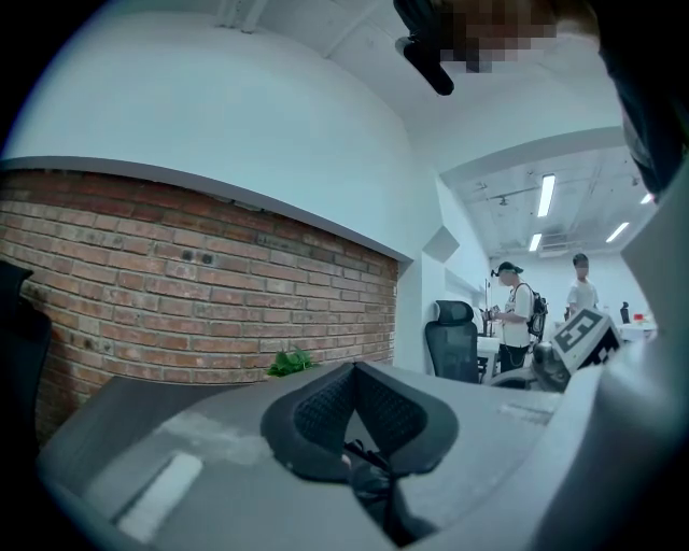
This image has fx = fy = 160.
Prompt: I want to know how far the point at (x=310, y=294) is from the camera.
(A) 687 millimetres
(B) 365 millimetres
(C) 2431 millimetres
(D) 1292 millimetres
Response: (A)

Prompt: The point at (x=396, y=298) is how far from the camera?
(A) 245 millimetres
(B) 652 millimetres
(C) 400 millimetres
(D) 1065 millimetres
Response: (D)

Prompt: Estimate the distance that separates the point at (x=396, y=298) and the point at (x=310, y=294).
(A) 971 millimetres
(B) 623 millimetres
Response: (B)

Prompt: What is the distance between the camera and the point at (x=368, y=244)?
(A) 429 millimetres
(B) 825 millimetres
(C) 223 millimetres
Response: (B)

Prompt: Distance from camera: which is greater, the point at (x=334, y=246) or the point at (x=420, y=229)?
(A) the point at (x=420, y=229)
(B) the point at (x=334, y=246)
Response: (A)

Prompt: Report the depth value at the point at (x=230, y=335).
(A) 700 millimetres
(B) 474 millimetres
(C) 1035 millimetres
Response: (B)

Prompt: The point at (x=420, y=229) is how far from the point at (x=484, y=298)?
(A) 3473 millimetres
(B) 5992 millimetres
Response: (A)

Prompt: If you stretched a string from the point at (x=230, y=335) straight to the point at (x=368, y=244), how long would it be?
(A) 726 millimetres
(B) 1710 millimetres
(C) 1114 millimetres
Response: (A)

